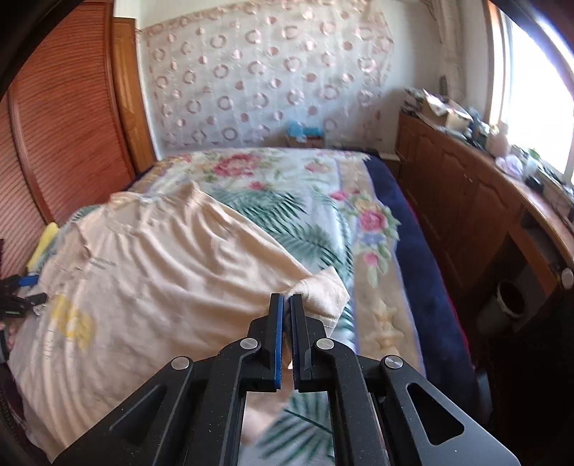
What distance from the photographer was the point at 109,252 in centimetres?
27.5

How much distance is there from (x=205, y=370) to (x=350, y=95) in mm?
1999

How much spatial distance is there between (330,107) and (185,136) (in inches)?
54.37

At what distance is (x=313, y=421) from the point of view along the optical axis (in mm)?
131

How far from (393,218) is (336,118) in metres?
1.326

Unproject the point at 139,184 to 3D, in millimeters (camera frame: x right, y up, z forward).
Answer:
(-797, 330, 997)

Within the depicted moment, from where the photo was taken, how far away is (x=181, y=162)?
1.202m

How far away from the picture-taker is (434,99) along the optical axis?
1.030 metres

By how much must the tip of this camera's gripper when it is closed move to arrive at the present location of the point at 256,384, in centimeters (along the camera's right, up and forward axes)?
(-1.1, -1.1, -6.4)

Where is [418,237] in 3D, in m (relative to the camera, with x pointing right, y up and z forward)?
(0.460, 0.023, 0.667)

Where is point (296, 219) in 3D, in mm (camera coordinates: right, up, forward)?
(16, 35, 308)

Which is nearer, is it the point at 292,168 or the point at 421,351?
the point at 421,351

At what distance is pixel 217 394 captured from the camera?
5.2 centimetres

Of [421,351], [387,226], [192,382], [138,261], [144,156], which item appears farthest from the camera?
[144,156]

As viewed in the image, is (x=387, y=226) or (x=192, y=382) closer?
(x=192, y=382)

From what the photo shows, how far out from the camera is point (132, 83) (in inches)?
49.07

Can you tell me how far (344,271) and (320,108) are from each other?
5.970 feet

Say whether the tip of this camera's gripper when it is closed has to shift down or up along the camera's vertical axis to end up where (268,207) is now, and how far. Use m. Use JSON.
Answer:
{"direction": "up", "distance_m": 0.093}

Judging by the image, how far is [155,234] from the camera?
29.8 cm

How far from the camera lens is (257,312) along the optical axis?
0.645 ft

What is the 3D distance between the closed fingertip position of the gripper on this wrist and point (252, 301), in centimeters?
8.5

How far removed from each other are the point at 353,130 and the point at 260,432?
2.030 meters

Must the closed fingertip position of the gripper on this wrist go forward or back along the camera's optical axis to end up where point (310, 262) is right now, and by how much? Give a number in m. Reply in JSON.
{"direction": "forward", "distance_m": 0.122}

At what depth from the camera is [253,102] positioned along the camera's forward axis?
1614mm

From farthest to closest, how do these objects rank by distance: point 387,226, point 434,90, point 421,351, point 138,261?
point 434,90
point 387,226
point 421,351
point 138,261

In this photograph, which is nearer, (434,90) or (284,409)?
(284,409)

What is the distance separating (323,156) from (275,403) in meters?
1.244
